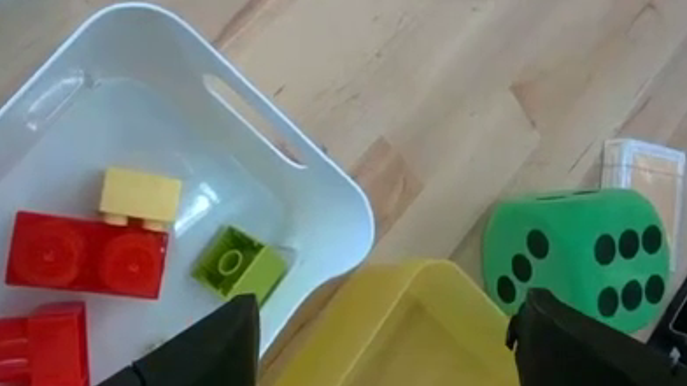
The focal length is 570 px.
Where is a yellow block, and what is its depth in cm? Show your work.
Position in the image: (141, 195)
Edge pixels: (101, 193), (177, 205)
Apparent size = √((177 - 101)² + (205 - 193)²) = 77 px
True size ≈ 3.1 cm
Depth = focal length × true size / apparent size = 570 × 3.1 / 77 = 22.9 cm
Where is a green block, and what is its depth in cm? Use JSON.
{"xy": [577, 243], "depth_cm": 30.0}
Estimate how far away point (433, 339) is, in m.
0.352
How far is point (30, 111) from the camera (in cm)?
24.8
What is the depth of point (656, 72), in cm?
43.4
